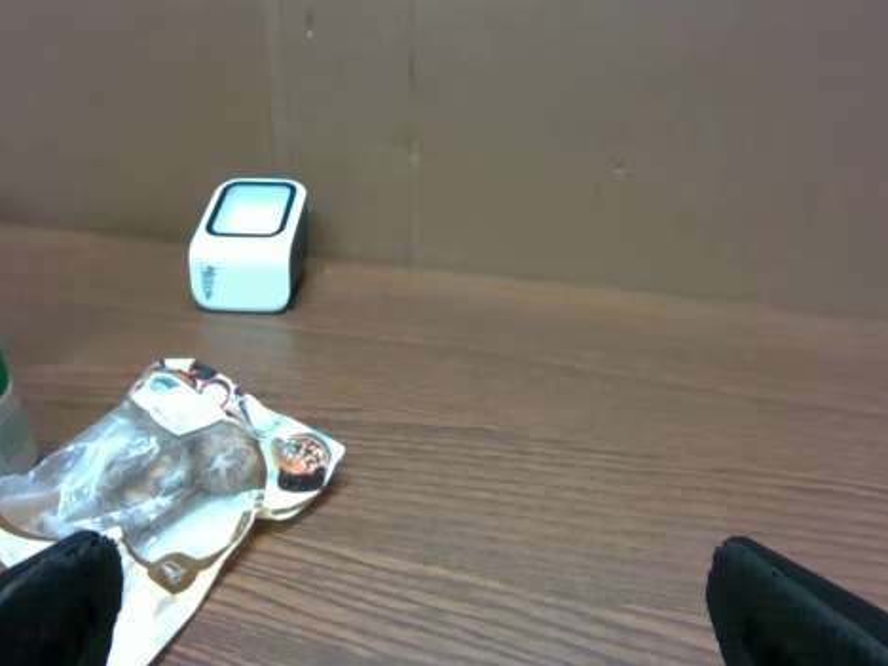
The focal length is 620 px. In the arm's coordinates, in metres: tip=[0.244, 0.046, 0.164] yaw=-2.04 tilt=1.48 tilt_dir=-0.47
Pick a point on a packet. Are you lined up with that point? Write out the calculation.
Packet: pixel (192, 463)
Going straight down, the gripper lands: below the picture
Error right in the picture ≈ -0.119 m
Error up in the picture ≈ 0.185 m
Picture right, in the arm's axes = (cos(yaw), sin(yaw)) = (cos(-2.04), sin(-2.04)) = (-0.452, -0.892)
Picture up, in the arm's axes = (-sin(yaw), cos(yaw)) = (0.892, -0.452)
Move = error right · picture right + error up · picture up = -0.119 · (-0.452, -0.892) + 0.185 · (0.892, -0.452) = (0.219, 0.023) m
Target = tip + move = (0.244, 0.046) + (0.219, 0.023) = (0.463, 0.069) m
Length of the move = √(0.219² + 0.023²) = 0.220 m
Lined up (within 0.02 m)? 0.220 ≥ 0.02, so no
